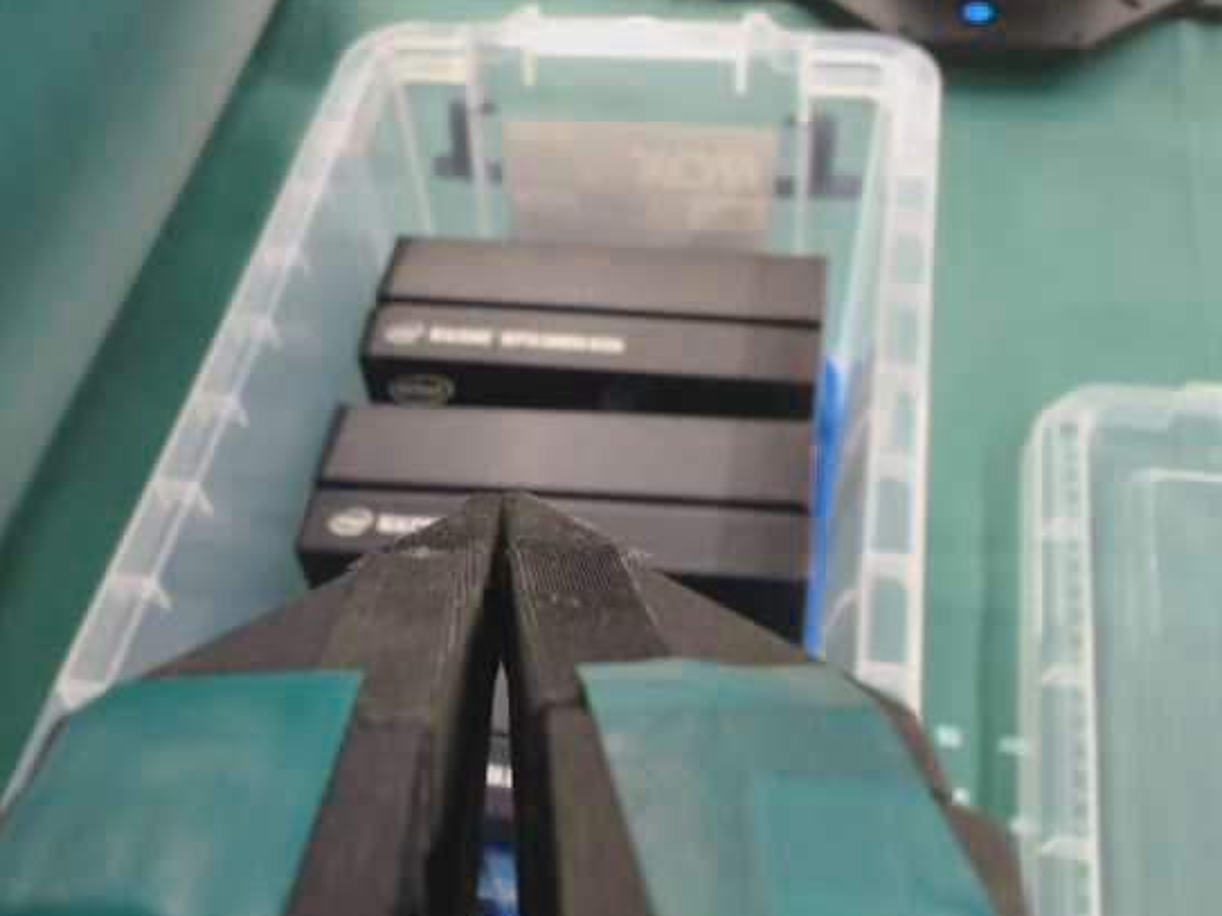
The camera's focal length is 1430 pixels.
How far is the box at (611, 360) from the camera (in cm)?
45.2
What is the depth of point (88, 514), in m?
0.587
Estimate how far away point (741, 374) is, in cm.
44.4
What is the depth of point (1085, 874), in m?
0.429
